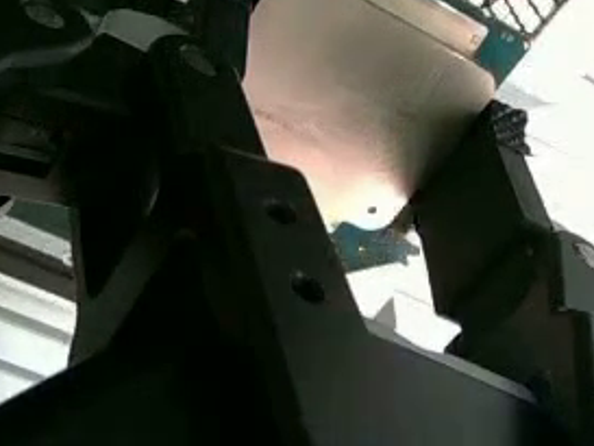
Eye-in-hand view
### quick q: the spot at column 155, row 392 under 1.8 inches from the cam?
Nope.

### Camera-to-spot at column 582, row 251 range in inches? Number only.
4.8

### How far is the cpu @ column 355, row 107 from where the picture was taken in inches? Number only.
5.6

### Report the point-to-point distance between the spot at column 242, row 105 and the cpu @ column 355, row 107. In inches, please. Number only.
1.6

### Has the spot at column 251, row 192 got more than 2 inches of space between it and the camera?
Yep.

